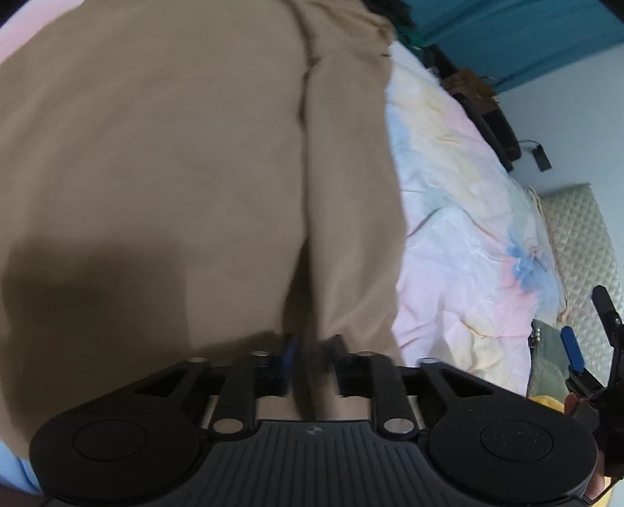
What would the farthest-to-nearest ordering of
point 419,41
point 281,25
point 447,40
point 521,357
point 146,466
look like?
1. point 447,40
2. point 419,41
3. point 521,357
4. point 281,25
5. point 146,466

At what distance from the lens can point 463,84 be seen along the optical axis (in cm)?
127.4

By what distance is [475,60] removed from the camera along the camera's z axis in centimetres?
133.0

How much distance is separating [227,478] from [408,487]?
0.034 meters

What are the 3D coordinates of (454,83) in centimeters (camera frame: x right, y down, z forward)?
(83.7, -109.8, 131.0)

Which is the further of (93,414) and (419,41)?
(419,41)

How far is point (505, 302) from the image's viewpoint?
52.2 centimetres

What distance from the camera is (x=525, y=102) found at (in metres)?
1.333

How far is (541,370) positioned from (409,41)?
1391 millimetres

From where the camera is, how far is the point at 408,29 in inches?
38.16

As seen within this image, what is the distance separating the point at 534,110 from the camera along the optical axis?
4.186 feet

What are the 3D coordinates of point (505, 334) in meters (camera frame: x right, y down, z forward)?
(0.412, 0.141, 0.511)

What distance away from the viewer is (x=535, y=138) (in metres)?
1.278

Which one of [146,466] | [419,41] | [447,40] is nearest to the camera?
[146,466]

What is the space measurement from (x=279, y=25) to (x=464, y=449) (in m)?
0.328

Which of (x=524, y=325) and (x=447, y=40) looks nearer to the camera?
(x=524, y=325)

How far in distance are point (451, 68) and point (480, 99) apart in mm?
316

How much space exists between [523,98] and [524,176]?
0.651 metres

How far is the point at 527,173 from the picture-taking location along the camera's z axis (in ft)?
4.311

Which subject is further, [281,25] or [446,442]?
[281,25]

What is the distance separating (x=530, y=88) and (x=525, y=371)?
1.958 m

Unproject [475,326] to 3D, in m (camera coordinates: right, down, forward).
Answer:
(0.253, 0.091, 0.397)

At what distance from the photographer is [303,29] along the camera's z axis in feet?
0.756
